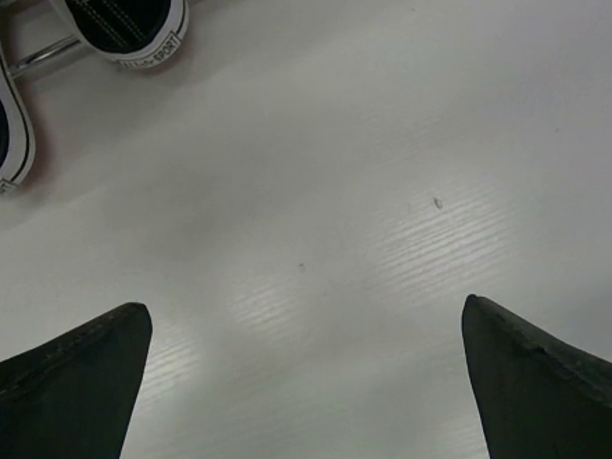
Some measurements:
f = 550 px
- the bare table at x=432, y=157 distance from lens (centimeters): 33.7
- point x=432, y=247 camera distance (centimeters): 32.7
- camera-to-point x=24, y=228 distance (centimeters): 37.7
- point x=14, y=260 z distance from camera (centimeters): 37.4
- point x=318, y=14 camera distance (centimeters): 36.6
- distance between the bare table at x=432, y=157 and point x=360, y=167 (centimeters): 4.5
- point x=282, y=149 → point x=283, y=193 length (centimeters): 2.9
